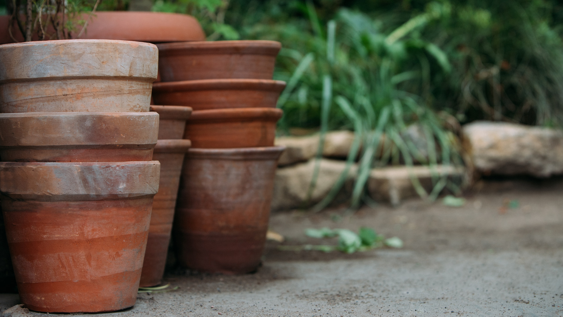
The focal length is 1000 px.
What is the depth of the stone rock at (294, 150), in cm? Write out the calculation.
Opposite edges: (275, 144), (319, 136)
Actual size ≈ 33.1 cm
Size in pixels = sqrt((319 - 275)^2 + (144 - 136)^2) = 45 px
Distance = focal length * actual size / size in pixels = 1000 * 33.1 / 45 = 735.6 cm
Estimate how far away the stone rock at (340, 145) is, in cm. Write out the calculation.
Opposite edges: (324, 143), (352, 143)
Actual size ≈ 21.7 cm
Size in pixels = 352 - 324 = 28 px
Distance = focal length * actual size / size in pixels = 1000 * 21.7 / 28 = 775.0 cm
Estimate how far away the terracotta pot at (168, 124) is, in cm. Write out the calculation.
Opposite edges: (149, 110), (192, 110)
Actual size ≈ 16.2 cm
Size in pixels = 192 - 149 = 43 px
Distance = focal length * actual size / size in pixels = 1000 * 16.2 / 43 = 376.7 cm
